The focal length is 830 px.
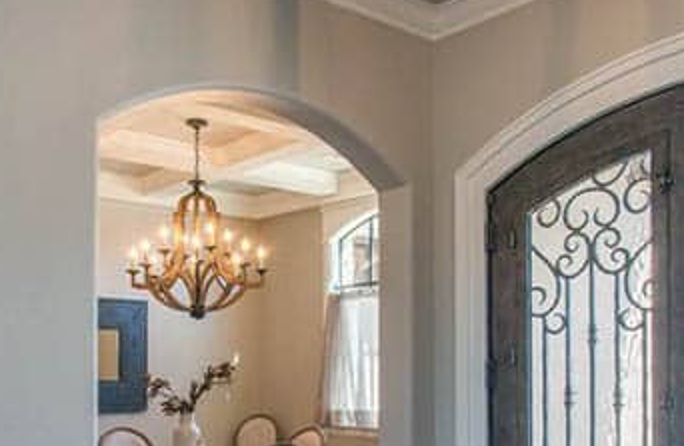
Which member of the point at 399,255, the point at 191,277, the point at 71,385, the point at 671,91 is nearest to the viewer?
the point at 71,385

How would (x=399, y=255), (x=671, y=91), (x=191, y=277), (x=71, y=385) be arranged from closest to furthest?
(x=71, y=385)
(x=671, y=91)
(x=399, y=255)
(x=191, y=277)

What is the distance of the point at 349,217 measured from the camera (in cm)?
732

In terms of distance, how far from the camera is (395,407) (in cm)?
375

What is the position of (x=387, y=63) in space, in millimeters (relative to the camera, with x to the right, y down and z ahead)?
(191, -694, 3877)

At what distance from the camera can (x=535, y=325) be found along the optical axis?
346 cm

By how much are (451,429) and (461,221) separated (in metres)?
0.94

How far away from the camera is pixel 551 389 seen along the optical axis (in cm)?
336

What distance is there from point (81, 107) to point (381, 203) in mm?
1625

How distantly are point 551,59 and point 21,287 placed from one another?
7.57 ft

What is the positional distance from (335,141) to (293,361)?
4.20 m

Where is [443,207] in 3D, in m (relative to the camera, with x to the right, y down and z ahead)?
(0.46, -0.06, 3.91)

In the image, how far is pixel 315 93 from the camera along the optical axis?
3534 millimetres

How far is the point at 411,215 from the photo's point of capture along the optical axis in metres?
3.86

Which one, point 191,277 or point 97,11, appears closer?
point 97,11

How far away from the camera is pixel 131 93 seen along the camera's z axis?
2.93 metres

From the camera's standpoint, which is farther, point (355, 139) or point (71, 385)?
point (355, 139)

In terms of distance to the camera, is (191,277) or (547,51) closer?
(547,51)

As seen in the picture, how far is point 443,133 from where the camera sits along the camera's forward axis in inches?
157

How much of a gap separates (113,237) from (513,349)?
4523mm

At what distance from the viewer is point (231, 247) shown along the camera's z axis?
19.6 feet

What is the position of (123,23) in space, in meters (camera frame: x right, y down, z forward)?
(-0.76, -0.68, 2.96)

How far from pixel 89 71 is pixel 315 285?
15.8ft
